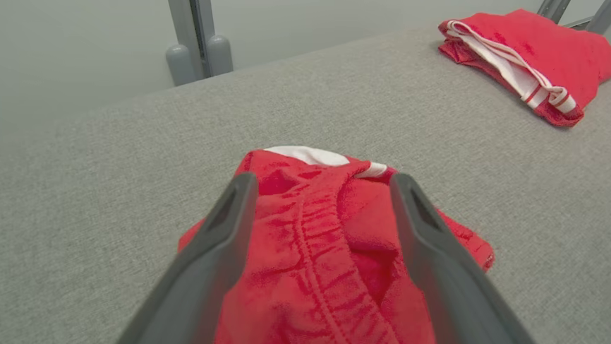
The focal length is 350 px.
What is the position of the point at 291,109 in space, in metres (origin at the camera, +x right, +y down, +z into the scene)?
(-0.013, -0.057, 0.314)

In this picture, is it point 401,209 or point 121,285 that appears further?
point 121,285

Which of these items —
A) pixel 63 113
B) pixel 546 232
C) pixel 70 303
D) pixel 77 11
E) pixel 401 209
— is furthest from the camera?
pixel 63 113

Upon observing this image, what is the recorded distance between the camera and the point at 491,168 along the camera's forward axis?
0.902 feet

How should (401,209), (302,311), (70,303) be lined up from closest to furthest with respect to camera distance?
1. (401,209)
2. (302,311)
3. (70,303)

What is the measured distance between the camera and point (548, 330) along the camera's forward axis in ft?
0.658

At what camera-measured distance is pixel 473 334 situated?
0.059 metres

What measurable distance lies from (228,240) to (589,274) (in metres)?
0.267

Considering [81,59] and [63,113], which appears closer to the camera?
[81,59]

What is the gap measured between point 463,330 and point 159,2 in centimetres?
57.8

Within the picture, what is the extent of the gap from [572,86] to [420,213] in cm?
35.7

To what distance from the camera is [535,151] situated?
292mm

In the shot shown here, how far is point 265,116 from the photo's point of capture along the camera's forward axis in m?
0.306

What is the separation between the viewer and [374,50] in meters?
0.399

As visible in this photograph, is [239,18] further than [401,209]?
Yes

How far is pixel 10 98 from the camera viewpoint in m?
0.510

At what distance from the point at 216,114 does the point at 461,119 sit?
0.742ft

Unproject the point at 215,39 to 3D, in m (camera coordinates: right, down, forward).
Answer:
(-0.153, -0.226, 0.593)

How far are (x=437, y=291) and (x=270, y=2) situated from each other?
2.019 feet

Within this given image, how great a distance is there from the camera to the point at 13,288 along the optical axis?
0.207 meters

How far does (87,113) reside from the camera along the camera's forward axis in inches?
12.72

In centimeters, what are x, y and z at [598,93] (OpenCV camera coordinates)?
(34.0, -9.1, 36.3)
